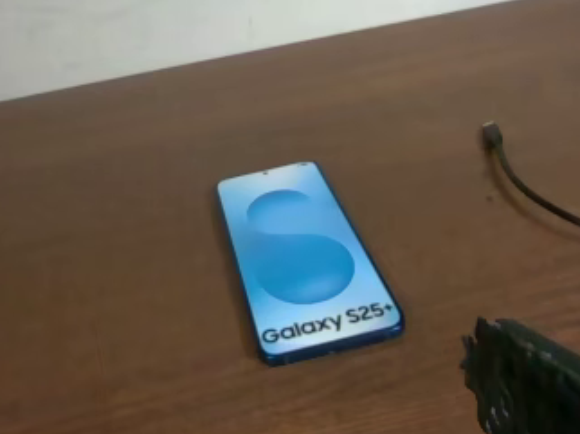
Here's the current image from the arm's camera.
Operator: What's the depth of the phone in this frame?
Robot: 12.4 inches
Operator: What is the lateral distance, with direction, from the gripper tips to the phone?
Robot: 2.3 inches right
